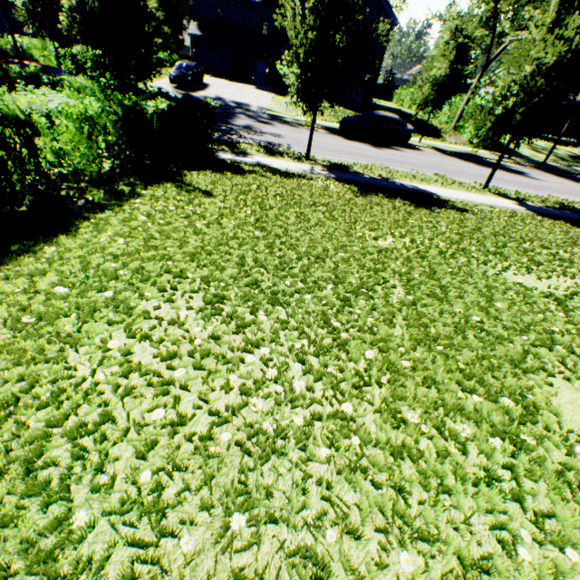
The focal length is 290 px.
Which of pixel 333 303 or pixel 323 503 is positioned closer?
pixel 323 503

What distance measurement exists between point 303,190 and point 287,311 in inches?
247

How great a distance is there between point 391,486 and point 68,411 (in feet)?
6.81

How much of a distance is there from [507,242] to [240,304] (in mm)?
7019

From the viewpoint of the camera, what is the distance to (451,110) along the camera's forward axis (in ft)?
96.5

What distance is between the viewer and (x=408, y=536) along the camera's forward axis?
154 centimetres

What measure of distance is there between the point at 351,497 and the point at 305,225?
4.55 metres

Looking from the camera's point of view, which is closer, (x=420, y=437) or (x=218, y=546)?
(x=218, y=546)

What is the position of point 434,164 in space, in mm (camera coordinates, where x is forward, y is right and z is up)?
(16531, 8240, 7155)

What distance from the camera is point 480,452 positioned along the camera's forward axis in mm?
2014

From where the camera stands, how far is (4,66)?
9.37 metres

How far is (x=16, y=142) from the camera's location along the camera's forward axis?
4578mm

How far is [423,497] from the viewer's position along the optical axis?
68.5 inches

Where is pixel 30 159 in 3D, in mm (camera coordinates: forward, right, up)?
(4918, -4403, 2221)

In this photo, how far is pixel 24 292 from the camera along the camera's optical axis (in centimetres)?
265

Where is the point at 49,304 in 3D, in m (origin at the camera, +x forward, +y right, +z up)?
(2.64, -2.19, -0.14)

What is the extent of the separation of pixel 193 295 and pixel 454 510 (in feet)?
9.04

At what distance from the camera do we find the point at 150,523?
1360mm

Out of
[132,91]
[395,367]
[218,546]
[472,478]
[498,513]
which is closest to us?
[218,546]

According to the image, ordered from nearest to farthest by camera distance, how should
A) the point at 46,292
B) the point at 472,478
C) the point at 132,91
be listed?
the point at 472,478, the point at 46,292, the point at 132,91

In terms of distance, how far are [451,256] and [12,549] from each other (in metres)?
6.24

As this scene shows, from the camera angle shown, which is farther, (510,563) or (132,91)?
(132,91)

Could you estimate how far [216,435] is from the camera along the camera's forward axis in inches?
72.9
